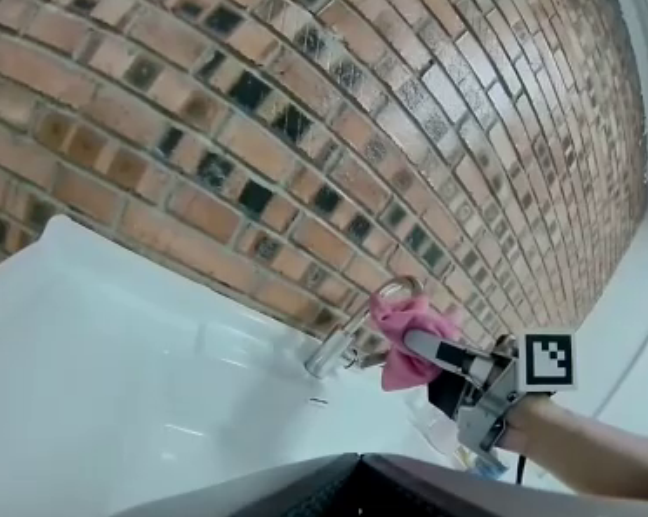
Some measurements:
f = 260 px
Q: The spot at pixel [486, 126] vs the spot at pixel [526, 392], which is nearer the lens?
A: The spot at pixel [526, 392]
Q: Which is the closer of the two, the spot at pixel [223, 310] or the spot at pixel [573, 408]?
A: The spot at pixel [223, 310]
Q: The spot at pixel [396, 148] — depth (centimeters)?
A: Roughly 45.4 cm
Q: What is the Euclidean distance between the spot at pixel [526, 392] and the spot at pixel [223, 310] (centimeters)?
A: Roughly 44.2 cm
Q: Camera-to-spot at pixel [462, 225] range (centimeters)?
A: Roughly 55.5 cm
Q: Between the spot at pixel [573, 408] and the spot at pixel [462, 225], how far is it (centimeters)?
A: Roughly 124.3 cm
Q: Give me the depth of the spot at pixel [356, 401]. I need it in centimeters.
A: Roughly 49.0 cm
